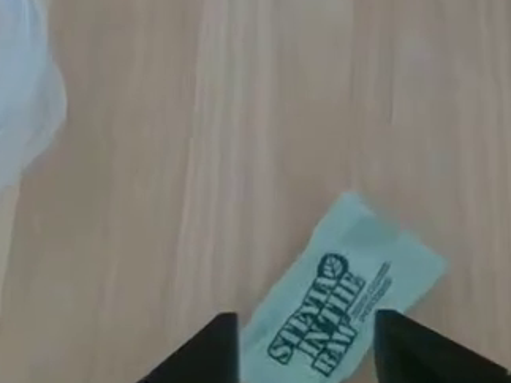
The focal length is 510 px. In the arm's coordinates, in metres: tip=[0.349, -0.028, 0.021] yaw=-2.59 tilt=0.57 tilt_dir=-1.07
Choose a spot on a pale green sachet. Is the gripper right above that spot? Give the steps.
Pale green sachet: at (366, 269)
Going straight down, the gripper lands at: (292, 331)
Gap right in the image ≈ 0.019 m
Gap up in the image ≈ 0.016 m
Image right, in the arm's axes = (cos(yaw), sin(yaw)) = (cos(-2.59), sin(-2.59)) = (-0.852, -0.524)
Image up, in the arm's axes = (-sin(yaw), cos(yaw)) = (0.524, -0.852)
Move = gap right × image right + gap up × image up = 0.019 × (-0.852, -0.524) + 0.016 × (0.524, -0.852) = (-0.008, -0.024) m
New position = tip + move = (0.349, -0.028) + (-0.008, -0.024) = (0.341, -0.052) m
Length of the move = √((-0.008)² + (-0.024)²) = 0.025 m
Lined up (within 0.02 m)? 0.025 ≥ 0.02, so no
